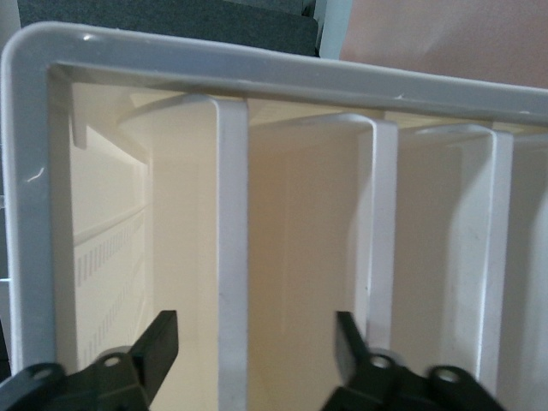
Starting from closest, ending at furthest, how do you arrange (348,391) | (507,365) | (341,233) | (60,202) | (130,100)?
(348,391) → (60,202) → (130,100) → (341,233) → (507,365)

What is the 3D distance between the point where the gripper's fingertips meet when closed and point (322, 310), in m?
0.052

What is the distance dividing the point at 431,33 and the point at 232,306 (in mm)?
349

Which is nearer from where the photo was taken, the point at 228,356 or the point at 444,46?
the point at 228,356

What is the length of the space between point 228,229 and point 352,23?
0.496 metres

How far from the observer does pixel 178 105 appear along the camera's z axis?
4.87 inches

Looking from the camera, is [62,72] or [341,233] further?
[341,233]

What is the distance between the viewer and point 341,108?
14.1cm

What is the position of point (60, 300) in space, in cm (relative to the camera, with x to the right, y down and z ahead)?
(-7.4, 3.1, 11.2)

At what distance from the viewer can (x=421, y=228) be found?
198 millimetres

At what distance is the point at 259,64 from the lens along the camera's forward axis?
0.386 ft

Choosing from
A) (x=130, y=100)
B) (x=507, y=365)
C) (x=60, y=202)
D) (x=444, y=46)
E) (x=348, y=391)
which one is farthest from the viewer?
(x=444, y=46)

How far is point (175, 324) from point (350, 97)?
0.409 ft

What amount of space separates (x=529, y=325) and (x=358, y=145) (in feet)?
0.566

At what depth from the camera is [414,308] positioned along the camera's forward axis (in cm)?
20.4

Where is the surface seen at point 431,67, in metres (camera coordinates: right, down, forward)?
(0.158, -0.145, 0.336)

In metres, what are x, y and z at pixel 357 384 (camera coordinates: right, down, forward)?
(0.023, 0.050, 0.095)

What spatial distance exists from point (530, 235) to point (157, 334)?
0.738 ft

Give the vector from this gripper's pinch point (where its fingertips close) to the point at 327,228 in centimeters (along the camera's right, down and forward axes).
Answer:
(3.9, -5.1, 2.5)

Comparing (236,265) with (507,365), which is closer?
(236,265)

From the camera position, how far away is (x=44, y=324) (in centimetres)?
10.9

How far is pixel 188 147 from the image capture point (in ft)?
0.796

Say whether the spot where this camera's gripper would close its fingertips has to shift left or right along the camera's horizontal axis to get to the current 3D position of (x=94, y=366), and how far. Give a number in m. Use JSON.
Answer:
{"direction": "left", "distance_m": 0.049}

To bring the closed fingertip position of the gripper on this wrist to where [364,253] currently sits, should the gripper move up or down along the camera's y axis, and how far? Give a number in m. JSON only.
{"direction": "up", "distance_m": 0.042}

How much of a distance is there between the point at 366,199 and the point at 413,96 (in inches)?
1.86

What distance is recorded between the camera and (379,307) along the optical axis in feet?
0.491

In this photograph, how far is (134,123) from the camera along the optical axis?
166 millimetres
